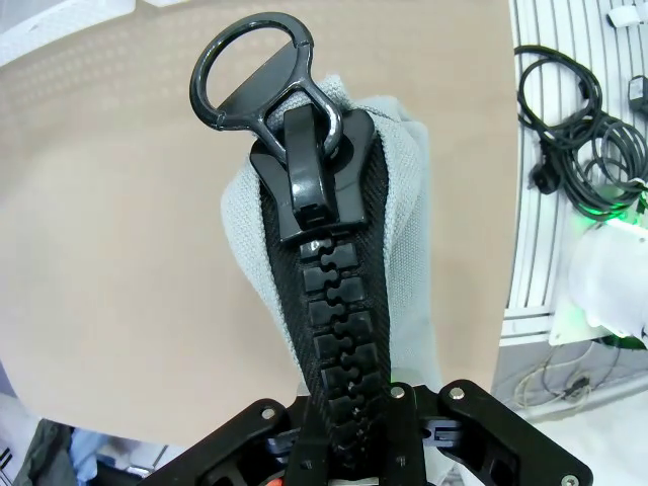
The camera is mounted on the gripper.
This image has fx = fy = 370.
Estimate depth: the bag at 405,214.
3.8 in
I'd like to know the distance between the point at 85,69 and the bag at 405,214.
12.3 in
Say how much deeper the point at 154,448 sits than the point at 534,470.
57.1 in
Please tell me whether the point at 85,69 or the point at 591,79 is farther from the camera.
the point at 591,79
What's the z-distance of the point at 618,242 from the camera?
14.1 in
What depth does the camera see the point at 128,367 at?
12.8 in
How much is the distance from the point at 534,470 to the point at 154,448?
77.1 in
